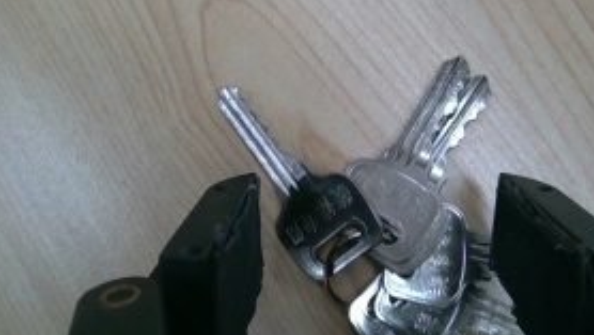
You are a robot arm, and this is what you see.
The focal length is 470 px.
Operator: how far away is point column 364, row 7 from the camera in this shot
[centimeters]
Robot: 11.5 cm
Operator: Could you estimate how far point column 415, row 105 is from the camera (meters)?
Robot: 0.113 m
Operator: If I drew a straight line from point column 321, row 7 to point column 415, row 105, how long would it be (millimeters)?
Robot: 34 mm
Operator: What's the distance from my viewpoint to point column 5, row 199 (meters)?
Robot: 0.121 m
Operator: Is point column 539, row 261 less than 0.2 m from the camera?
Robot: yes
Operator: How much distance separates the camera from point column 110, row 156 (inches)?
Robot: 4.7 in
